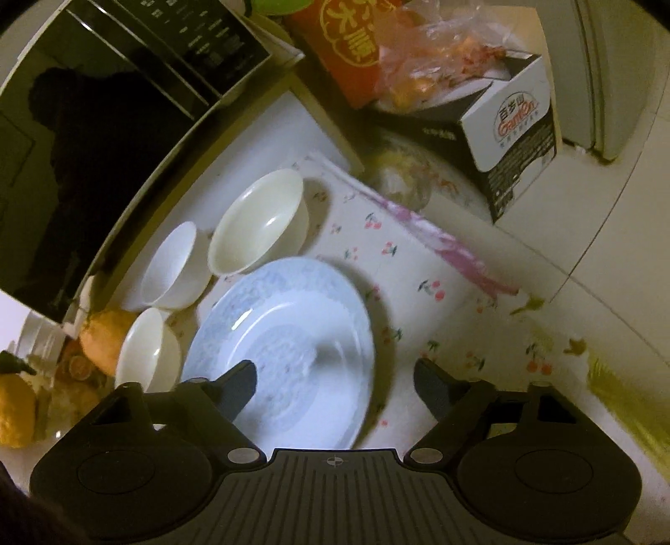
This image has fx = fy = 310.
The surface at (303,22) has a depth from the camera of 13.8 inches.
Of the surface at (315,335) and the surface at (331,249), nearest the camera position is the surface at (315,335).
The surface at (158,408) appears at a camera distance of 2.9 inches.
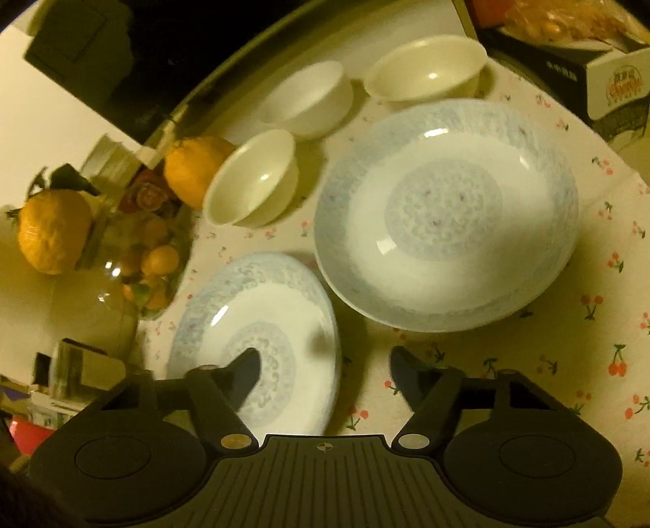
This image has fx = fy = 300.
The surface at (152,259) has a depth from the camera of 12.2 inches.
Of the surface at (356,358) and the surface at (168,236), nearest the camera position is the surface at (356,358).
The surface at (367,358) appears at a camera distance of 7.0 inches.
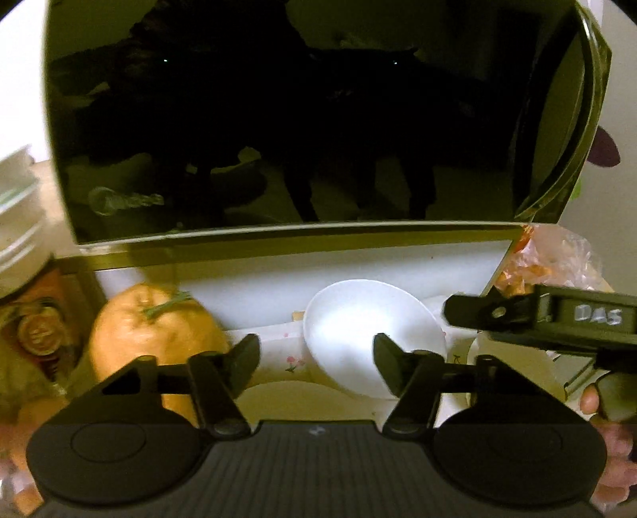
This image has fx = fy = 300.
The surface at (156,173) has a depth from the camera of 4.8 inches.
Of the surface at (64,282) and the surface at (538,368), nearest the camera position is the surface at (64,282).
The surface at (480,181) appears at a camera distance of 7.0 inches.
